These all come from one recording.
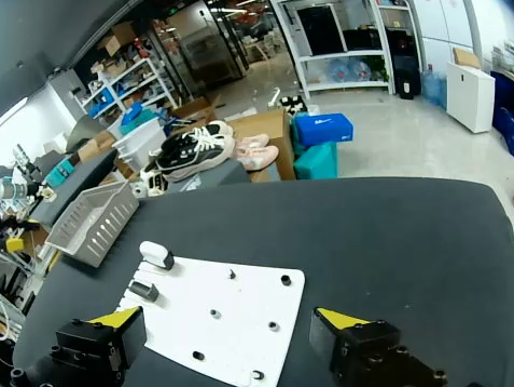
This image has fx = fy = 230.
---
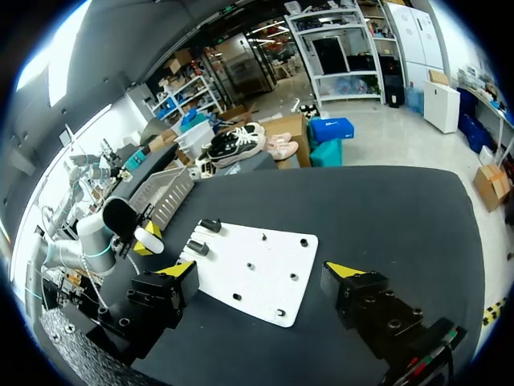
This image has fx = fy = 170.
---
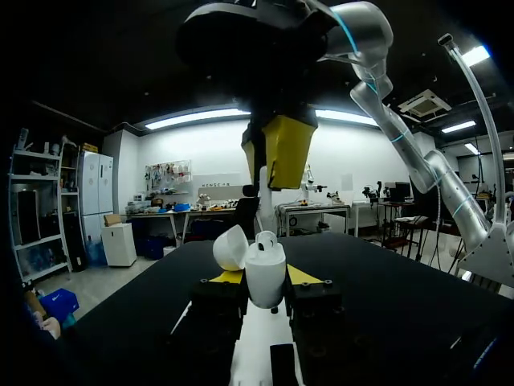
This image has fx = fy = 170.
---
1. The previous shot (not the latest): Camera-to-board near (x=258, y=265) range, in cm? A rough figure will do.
roughly 28 cm
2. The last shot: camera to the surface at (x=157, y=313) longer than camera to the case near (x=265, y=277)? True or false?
true
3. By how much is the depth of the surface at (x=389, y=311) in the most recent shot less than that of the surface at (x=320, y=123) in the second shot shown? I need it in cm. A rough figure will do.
103 cm
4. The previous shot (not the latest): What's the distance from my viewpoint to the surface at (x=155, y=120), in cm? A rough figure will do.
roughly 342 cm
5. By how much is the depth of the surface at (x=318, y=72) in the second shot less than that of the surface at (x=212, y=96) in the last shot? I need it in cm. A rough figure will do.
53 cm
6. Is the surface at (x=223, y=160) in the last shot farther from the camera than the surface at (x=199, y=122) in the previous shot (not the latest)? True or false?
true
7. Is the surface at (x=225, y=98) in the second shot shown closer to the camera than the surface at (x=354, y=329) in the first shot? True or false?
false
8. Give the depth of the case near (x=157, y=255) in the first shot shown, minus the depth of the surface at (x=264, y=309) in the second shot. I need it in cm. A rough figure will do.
10 cm
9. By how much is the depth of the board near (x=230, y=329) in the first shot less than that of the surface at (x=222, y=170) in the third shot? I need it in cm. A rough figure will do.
281 cm
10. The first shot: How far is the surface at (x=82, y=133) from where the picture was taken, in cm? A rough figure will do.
roughly 309 cm
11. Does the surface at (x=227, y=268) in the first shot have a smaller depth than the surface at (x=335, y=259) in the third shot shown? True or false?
true
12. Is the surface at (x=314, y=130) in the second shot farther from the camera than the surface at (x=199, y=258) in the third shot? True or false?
true
